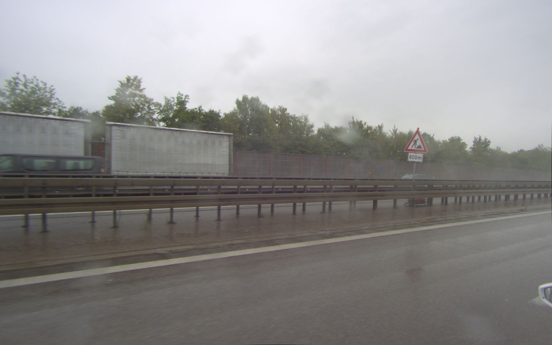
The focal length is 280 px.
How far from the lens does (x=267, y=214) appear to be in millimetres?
9264

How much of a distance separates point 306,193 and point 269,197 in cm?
144

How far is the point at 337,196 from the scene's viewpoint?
400 inches

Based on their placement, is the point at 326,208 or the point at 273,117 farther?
the point at 273,117

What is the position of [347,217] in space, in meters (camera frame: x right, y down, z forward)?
(2.25, 1.36, 9.23)

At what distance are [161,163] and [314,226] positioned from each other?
13.3m

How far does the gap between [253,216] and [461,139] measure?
9680 mm

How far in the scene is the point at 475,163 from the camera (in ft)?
38.6

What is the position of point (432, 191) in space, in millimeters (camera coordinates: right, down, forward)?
(7014, 740, 12847)

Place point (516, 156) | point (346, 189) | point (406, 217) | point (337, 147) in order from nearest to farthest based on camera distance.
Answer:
point (406, 217) < point (346, 189) < point (337, 147) < point (516, 156)

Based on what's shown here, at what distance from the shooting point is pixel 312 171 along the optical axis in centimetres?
3459

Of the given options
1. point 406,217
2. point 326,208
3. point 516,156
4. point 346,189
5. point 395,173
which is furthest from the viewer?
point 516,156

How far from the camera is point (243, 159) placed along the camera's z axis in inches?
818

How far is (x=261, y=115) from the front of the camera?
3172cm

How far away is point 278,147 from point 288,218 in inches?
969

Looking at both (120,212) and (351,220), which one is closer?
(120,212)

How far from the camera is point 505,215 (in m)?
11.2

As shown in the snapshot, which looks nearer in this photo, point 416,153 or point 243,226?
point 243,226

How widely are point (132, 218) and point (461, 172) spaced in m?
12.8

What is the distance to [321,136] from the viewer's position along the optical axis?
118 feet

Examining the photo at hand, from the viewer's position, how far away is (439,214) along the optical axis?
12637mm

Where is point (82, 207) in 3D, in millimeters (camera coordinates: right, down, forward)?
(-4362, 708, 6295)

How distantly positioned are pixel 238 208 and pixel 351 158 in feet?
100
